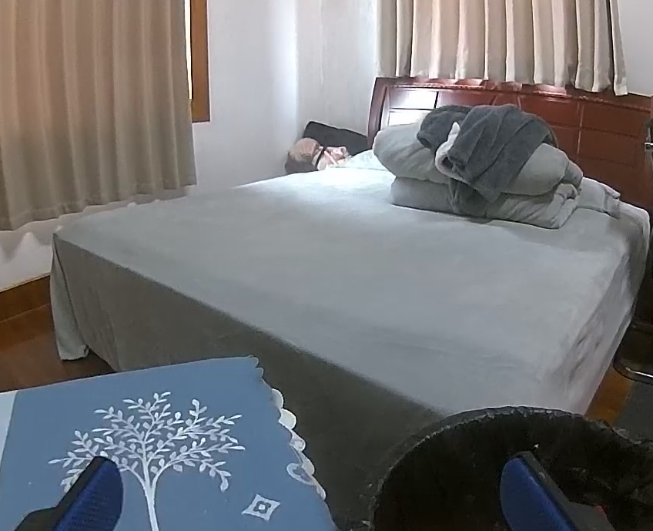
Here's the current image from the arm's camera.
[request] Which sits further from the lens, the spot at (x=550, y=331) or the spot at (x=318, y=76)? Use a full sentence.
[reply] Of the spot at (x=318, y=76) and the spot at (x=550, y=331), the more distant from the viewpoint is the spot at (x=318, y=76).
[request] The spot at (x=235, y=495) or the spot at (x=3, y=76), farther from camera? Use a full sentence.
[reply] In terms of distance to the camera, between the spot at (x=235, y=495) and the spot at (x=3, y=76) the larger belongs to the spot at (x=3, y=76).
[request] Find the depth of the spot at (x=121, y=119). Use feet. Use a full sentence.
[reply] The camera sees the spot at (x=121, y=119) at a depth of 6.9 ft.
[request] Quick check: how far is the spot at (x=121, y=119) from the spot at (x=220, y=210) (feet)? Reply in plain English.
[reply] Straight-line distance, the spot at (x=121, y=119) to the spot at (x=220, y=210): 3.0 ft.
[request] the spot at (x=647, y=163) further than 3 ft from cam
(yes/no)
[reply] yes
